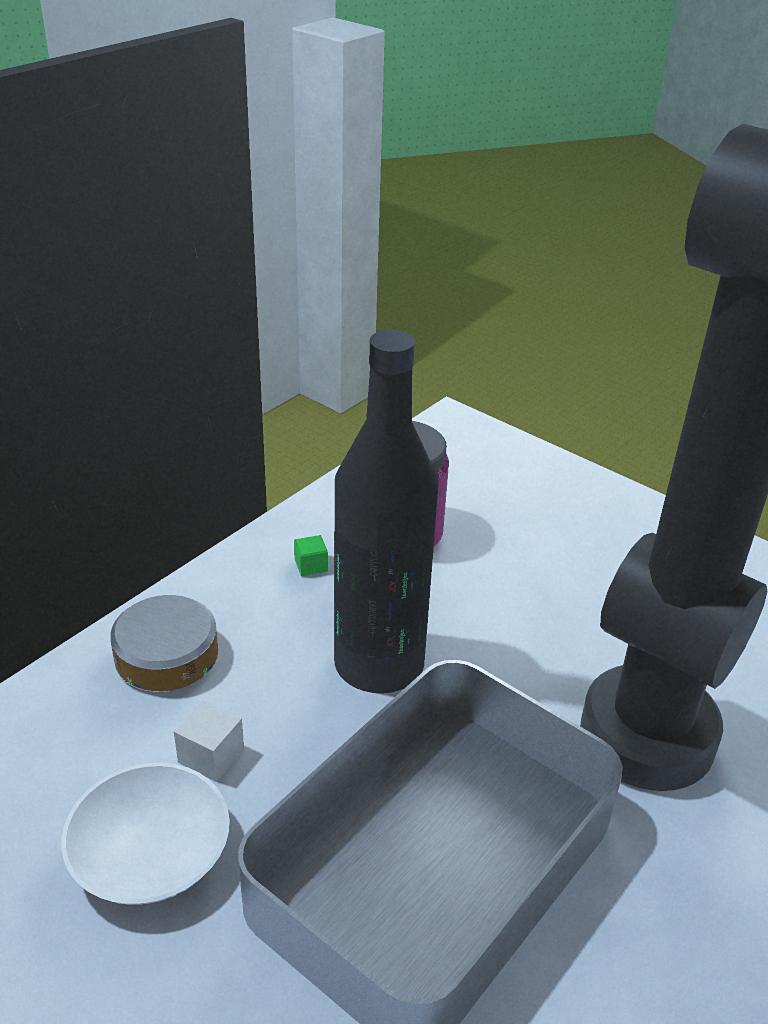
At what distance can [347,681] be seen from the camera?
85.8cm

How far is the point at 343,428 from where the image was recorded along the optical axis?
2.60 m

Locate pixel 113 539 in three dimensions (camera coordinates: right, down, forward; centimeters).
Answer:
(-34.8, 3.5, 135.4)

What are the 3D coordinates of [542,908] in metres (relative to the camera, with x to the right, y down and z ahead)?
(0.104, 0.260, 0.689)

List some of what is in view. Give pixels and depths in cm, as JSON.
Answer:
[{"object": "cube", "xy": [311, 555], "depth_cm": 94.8}, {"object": "bowl", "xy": [145, 833], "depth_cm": 73.7}]

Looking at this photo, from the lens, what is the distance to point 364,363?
8.652 ft

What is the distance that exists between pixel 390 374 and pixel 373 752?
279 millimetres

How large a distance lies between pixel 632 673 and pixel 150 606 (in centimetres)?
39.2

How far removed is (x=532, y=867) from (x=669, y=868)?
97 mm

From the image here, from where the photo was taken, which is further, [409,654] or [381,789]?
[409,654]

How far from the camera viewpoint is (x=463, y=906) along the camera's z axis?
2.299 feet

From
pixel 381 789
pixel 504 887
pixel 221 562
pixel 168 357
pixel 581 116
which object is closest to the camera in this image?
pixel 504 887

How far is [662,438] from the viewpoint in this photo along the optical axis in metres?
2.61

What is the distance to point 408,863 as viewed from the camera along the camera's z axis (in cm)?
72.5

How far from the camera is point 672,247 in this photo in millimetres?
3530

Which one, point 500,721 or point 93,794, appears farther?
point 500,721

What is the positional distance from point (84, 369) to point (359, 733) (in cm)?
64.5

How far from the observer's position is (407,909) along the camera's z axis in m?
0.70
